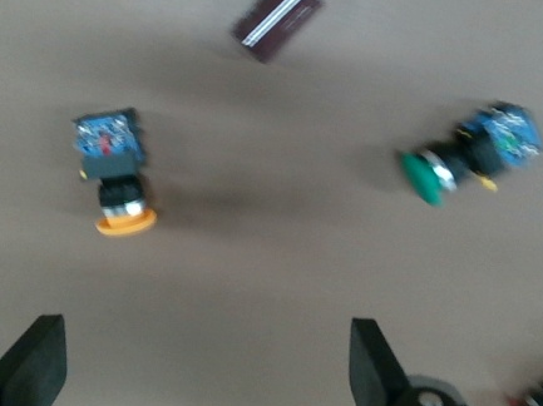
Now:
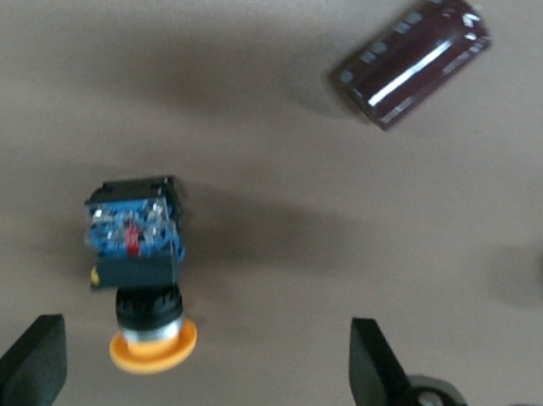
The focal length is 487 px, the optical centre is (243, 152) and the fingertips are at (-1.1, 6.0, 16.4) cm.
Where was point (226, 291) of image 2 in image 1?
[176, 188]
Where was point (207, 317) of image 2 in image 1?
[165, 209]
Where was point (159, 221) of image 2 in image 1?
[122, 131]
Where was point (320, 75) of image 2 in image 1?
[221, 31]
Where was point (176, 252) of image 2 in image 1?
[135, 153]
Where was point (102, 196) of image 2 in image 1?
[83, 117]
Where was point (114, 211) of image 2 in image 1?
[92, 125]
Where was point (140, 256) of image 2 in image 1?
[111, 155]
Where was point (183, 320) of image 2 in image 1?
[146, 205]
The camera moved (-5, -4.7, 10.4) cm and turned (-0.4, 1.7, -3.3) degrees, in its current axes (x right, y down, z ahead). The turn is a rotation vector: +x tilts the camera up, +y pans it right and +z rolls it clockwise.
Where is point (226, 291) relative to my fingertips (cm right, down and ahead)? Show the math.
In image 1: (176, 188)
Lens distortion: small
Without the rotation = (176, 188) rotated by (0.4, -1.7, 3.3) degrees = (159, 180)
Disparity in y = 180 - 291 = -111 px
Pixels from centre = 180 - 152 = 28 px
Depth = (focal length * move down - pixels from centre * move ahead) / disparity = (487 * (-4.7) - 28 * 10.4) / (-111) = (-2288.9 - 291.2) / (-111) = -2580.1 / (-111) = 23.2 cm
Right of the camera = (x - centre x) * depth / focal length = (226 - 243) * 23.2 / 487 = -0.8 cm
Down from the camera = (y - centre y) * depth / focal length = (291 - 152) * 23.2 / 487 = 6.6 cm
From the fingertips = (right, down, depth) - fingertips = (-0.8, 6.6, 23.2) - (-1.1, 6.0, 16.4) = (0.3, 0.6, 6.8) cm
Between the fingers? no
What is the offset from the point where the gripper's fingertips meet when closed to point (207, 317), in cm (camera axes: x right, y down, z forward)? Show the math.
In image 1: (165, 209)
Lens distortion: small
Without the rotation = (165, 209) rotated by (0.4, -1.7, 3.3) degrees = (147, 201)
Disparity in y = 201 - 317 = -116 px
Pixels from centre = 201 - 152 = 49 px
Depth = (focal length * move down - pixels from centre * move ahead) / disparity = (487 * (-4.7) - 49 * 10.4) / (-116) = (-2288.9 - 509.6) / (-116) = -2798.5 / (-116) = 24.1 cm
Right of the camera = (x - centre x) * depth / focal length = (207 - 243) * 24.1 / 487 = -1.8 cm
Down from the camera = (y - centre y) * depth / focal length = (317 - 152) * 24.1 / 487 = 8.2 cm
From the fingertips = (right, down, depth) - fingertips = (-1.8, 8.2, 24.1) - (-1.1, 6.0, 16.4) = (-0.7, 2.2, 7.7) cm
Between the fingers? no
